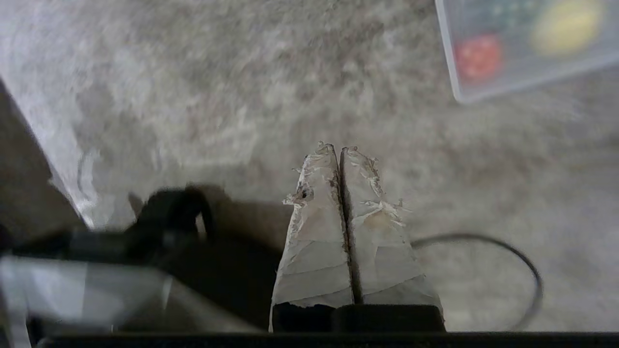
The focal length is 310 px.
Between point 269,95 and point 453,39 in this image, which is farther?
point 269,95

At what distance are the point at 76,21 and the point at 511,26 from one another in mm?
653

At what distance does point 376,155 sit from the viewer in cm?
49.5

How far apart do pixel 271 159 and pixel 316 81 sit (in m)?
0.154

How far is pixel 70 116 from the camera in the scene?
23.39 inches

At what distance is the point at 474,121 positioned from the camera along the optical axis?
0.446 m

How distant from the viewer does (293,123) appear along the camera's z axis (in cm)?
50.5

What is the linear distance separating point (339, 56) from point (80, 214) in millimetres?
673

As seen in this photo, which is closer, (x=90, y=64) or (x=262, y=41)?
(x=262, y=41)

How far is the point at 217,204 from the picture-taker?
603mm

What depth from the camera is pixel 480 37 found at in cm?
36.4

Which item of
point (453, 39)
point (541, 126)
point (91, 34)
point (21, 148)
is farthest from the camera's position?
point (21, 148)

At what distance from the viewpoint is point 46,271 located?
0.375 m

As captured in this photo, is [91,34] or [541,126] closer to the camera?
[541,126]

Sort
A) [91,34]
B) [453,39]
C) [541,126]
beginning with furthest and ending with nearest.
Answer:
[91,34]
[541,126]
[453,39]

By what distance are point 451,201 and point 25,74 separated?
0.800 meters

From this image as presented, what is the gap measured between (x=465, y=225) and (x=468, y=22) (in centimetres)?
30.9

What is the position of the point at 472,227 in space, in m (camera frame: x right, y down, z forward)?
(0.264, 0.087, 0.509)

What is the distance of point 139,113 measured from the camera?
55.9cm

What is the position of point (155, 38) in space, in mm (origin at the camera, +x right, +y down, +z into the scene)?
(-253, -221, 500)

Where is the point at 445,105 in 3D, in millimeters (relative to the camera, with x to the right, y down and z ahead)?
(192, -101, 447)

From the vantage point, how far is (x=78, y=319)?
0.385 m

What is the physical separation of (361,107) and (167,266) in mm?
339
